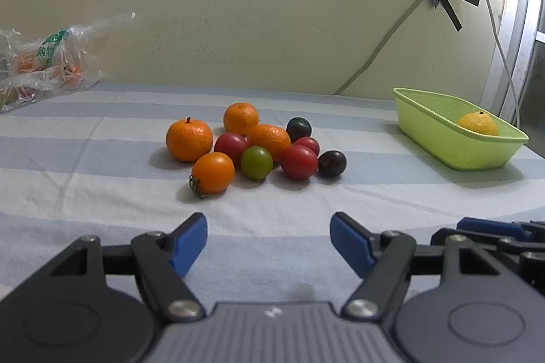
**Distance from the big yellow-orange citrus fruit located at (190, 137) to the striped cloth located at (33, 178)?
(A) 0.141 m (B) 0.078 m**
A

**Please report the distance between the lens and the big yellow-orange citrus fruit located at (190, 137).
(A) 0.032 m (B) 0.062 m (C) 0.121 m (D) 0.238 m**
D

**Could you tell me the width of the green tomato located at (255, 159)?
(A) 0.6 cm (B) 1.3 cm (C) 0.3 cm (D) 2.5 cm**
D

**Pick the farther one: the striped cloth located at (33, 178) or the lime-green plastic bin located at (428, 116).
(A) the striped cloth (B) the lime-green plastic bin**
B

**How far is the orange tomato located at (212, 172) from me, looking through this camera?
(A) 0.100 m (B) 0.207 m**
B

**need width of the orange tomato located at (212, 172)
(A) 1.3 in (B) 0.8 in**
A

